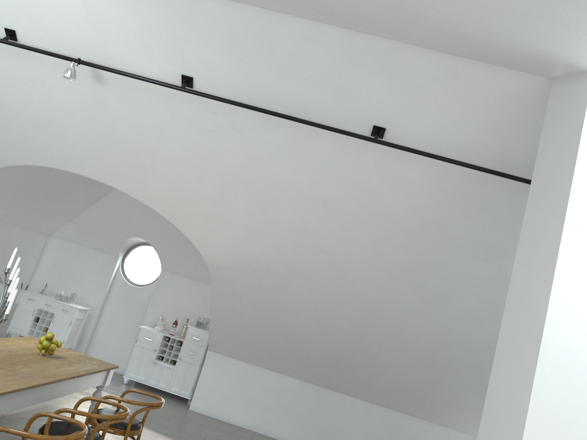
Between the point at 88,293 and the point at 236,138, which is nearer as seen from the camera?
the point at 236,138

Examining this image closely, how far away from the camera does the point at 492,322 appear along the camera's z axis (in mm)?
5883

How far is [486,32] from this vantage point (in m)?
2.98

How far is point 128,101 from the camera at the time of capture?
5.25 m

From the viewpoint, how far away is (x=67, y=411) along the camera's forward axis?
3693 mm

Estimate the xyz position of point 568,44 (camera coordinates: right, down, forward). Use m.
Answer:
(1.49, -0.87, 2.76)

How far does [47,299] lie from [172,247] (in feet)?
7.07

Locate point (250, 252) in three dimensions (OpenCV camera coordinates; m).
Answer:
(-0.52, 0.59, 6.22)

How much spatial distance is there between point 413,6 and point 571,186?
1.45m

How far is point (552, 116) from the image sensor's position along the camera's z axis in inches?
149

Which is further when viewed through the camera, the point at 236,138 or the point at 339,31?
the point at 236,138

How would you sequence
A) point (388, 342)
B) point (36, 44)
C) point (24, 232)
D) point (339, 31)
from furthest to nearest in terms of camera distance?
point (24, 232), point (388, 342), point (36, 44), point (339, 31)

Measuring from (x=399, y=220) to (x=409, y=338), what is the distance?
6.42 ft

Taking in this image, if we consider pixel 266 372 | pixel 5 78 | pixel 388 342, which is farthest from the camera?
pixel 266 372

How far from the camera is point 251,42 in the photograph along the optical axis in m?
4.48

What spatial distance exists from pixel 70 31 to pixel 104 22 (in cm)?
41

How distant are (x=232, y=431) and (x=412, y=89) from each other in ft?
17.9

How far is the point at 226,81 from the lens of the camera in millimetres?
4794

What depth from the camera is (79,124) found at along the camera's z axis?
5626mm

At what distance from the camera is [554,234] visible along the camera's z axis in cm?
314

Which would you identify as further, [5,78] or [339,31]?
[5,78]

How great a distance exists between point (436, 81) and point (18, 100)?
4.48 meters

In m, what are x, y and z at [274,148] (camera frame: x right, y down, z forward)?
(-0.19, -0.57, 5.14)
